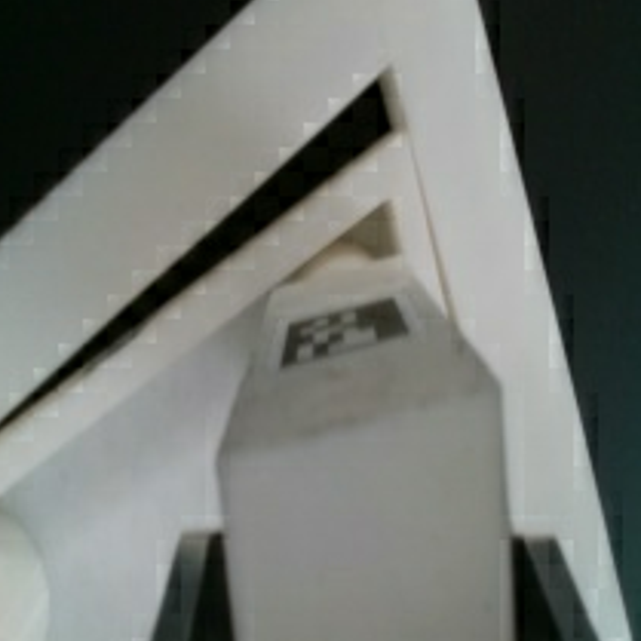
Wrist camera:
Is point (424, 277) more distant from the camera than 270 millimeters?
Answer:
No.
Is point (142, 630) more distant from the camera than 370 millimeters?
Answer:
No.
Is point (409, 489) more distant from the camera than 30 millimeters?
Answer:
Yes.
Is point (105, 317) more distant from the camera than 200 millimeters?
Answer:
No.
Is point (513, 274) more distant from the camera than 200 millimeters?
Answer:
No.
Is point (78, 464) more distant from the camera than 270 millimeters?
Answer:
No.
